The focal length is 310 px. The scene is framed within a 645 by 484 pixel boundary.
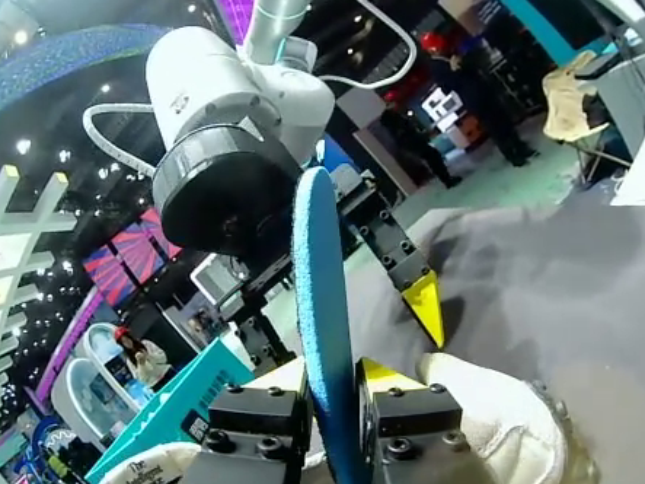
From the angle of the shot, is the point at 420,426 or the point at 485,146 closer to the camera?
the point at 420,426

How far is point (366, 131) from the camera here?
5.35 m

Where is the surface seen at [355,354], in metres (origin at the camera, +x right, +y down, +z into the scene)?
(0.048, 0.170, 0.441)

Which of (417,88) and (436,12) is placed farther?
(417,88)

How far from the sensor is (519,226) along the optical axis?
0.36 m

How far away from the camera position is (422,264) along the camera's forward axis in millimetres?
149

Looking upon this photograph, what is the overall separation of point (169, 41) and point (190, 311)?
18.675ft

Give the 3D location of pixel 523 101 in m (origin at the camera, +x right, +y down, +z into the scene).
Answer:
(2.910, -2.112, 3.494)

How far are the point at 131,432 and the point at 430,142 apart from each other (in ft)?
17.88

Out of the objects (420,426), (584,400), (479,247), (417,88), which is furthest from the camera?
(417,88)

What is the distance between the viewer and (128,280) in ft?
16.97

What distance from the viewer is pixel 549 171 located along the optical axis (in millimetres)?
2026

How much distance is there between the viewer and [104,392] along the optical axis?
3.61m

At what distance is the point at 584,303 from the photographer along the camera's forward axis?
175 millimetres

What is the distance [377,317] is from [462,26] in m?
5.08

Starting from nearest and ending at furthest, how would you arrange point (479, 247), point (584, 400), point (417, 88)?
1. point (584, 400)
2. point (479, 247)
3. point (417, 88)

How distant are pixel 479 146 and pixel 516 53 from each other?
5.723 feet

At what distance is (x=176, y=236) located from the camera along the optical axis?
0.15 metres

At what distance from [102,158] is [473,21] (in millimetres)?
6529

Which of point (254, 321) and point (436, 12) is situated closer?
point (254, 321)

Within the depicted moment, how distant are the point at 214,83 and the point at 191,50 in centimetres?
7.5

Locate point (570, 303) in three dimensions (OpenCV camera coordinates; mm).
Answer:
(203, 51, 190)

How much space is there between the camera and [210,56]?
22.1 cm
